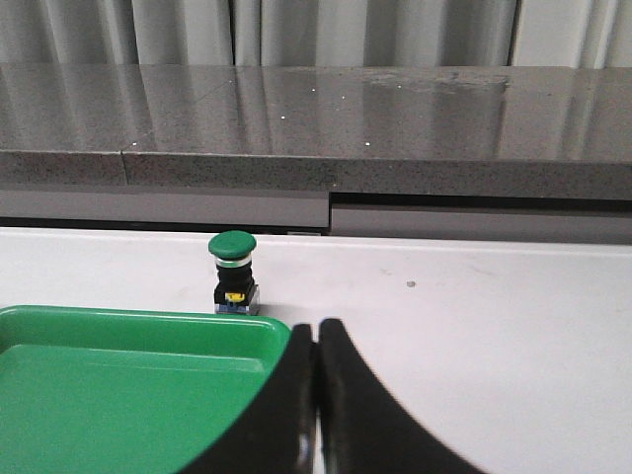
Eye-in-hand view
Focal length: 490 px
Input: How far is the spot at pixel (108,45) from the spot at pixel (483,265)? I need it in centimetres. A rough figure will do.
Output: 92 cm
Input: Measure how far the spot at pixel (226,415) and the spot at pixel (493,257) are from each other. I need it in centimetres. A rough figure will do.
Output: 32 cm
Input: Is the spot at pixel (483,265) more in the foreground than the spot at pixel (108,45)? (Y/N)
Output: Y
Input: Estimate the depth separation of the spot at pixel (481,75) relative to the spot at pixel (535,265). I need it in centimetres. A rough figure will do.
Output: 42 cm
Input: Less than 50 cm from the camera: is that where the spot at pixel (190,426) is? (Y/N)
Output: Y
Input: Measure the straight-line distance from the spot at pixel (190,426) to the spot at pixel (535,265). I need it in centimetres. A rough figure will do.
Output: 37 cm
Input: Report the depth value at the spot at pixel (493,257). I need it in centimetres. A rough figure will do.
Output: 51 cm
